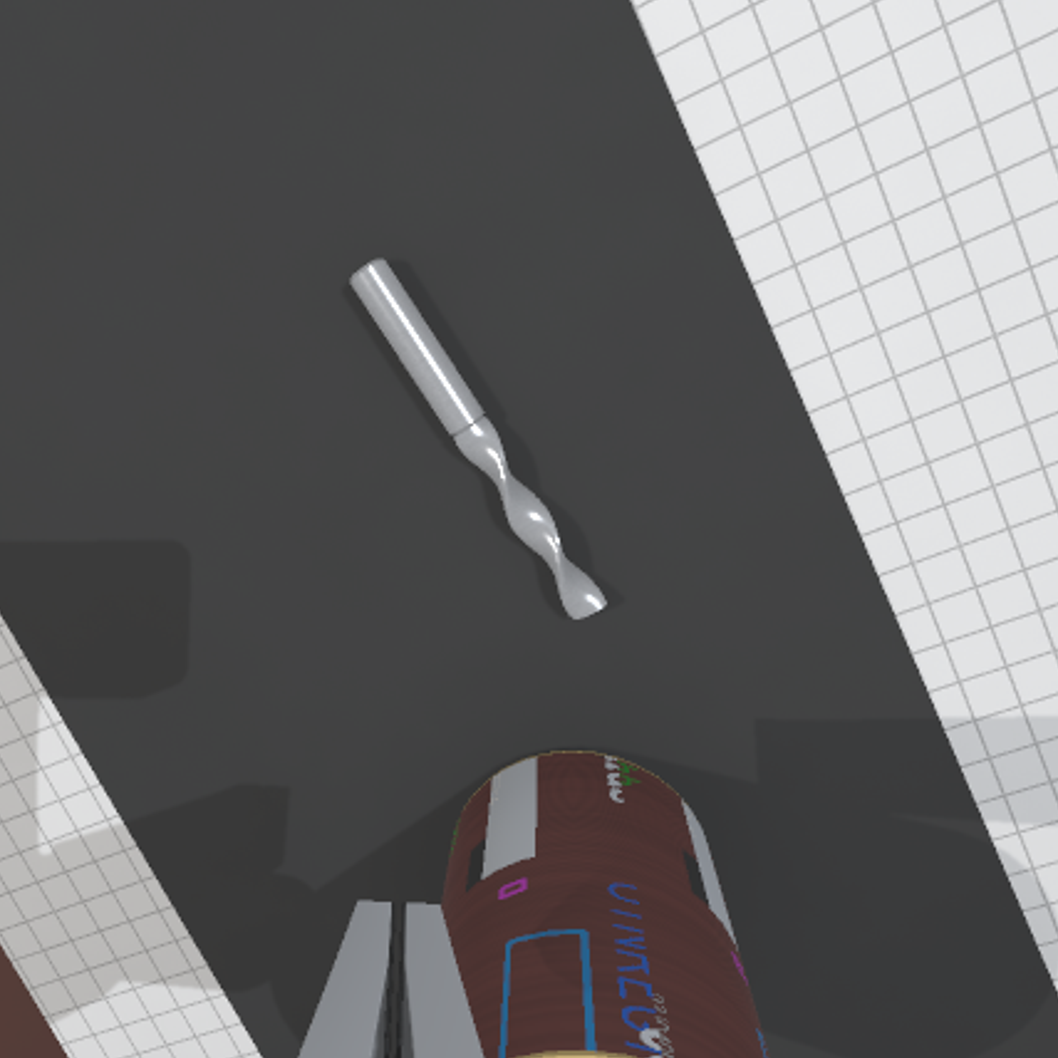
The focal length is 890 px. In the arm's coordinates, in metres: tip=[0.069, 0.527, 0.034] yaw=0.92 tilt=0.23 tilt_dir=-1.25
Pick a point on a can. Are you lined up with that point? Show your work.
Can: pixel (610, 982)
Going straight down, the gripper lands at: (456, 689)
Offset right in the image ≈ 0.037 m
Offset up in the image ≈ -0.013 m
Image right, in the arm's axes = (cos(yaw), sin(yaw)) = (cos(0.92), sin(0.92)) = (0.606, 0.796)
Image up, in the arm's axes = (-sin(yaw), cos(yaw)) = (-0.796, 0.606)
Move = offset right × image right + offset up × image up = 0.037 × (0.606, 0.796) + (-0.013) × (-0.796, 0.606) = (0.033, 0.022) m
New position = tip + move = (0.069, 0.527) + (0.033, 0.022) = (0.102, 0.549) m
Distance to move = √(0.033² + 0.022²) = 0.040 m
Lined up (within 0.02 m)? 0.040 ≥ 0.02, so no
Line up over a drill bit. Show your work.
Drill bit: pixel (469, 427)
Going straight down, the gripper lands at: (456, 689)
Offset right in the image ≈ 0.000 m
Offset up in the image ≈ 0.078 m
Image right, in the arm's axes = (cos(yaw), sin(yaw)) = (cos(0.92), sin(0.92)) = (0.606, 0.796)
Image up, in the arm's axes = (-sin(yaw), cos(yaw)) = (-0.796, 0.606)
Move = offset right × image right + offset up × image up = 0.000 × (0.606, 0.796) + 0.078 × (-0.796, 0.606) = (-0.062, 0.047) m
New position = tip + move = (0.069, 0.527) + (-0.062, 0.047) = (0.007, 0.574) m
Distance to move = √((-0.062)² + 0.047²) = 0.078 m
Lined up before moving (within 0.02 m)? 0.078 ≥ 0.02, so no
